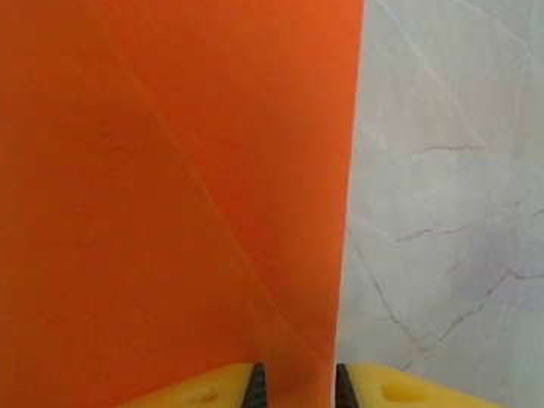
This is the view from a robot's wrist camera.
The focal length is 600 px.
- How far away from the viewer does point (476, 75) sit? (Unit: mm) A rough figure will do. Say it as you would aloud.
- one hundred twenty-two millimetres
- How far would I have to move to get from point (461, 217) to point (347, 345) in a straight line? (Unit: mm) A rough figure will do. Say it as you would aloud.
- thirty-nine millimetres
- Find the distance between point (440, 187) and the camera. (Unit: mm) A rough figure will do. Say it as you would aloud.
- one hundred twenty-one millimetres
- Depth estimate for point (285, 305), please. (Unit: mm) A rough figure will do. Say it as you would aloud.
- ninety-five millimetres
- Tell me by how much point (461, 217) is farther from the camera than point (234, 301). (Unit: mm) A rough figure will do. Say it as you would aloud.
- thirty-nine millimetres
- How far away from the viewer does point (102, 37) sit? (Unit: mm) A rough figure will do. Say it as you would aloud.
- sixty-eight millimetres
